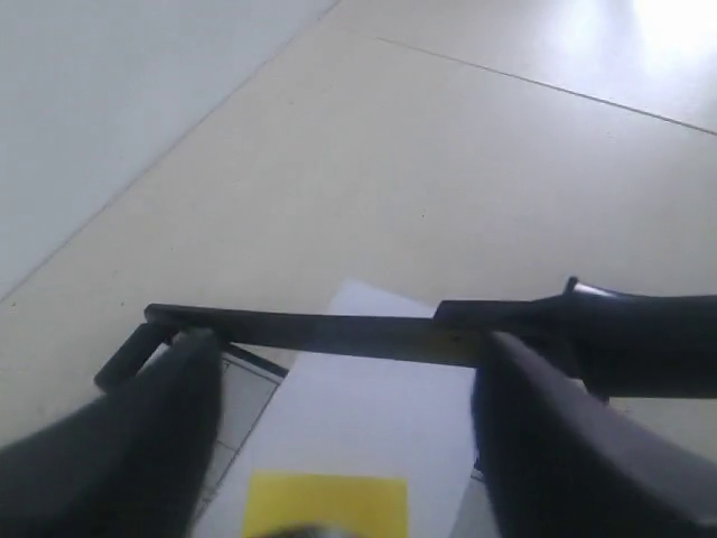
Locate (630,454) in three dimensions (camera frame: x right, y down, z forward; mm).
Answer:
(35, 27, 71)

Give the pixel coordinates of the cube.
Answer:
[326, 506]

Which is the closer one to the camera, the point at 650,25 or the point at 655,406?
the point at 655,406

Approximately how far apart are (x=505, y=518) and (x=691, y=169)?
1.456ft

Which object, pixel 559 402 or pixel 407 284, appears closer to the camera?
pixel 559 402

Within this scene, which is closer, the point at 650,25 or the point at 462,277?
the point at 462,277

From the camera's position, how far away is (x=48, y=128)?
0.346 metres

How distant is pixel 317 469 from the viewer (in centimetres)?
27.2

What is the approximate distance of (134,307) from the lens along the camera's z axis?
36.7 centimetres

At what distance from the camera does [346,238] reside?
0.407 meters

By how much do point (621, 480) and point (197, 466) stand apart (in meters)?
0.073

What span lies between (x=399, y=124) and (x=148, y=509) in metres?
0.442

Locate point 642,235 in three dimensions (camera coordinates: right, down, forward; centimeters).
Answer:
(21.2, -0.6, 41.2)

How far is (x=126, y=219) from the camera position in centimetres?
41.7

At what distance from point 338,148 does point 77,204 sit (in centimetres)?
20.5

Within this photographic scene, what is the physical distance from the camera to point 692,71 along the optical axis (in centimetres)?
54.7

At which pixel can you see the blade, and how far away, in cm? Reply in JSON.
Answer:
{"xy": [326, 332], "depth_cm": 24.7}

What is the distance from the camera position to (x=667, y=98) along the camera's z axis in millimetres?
518

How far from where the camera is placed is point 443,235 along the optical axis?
41.0 centimetres
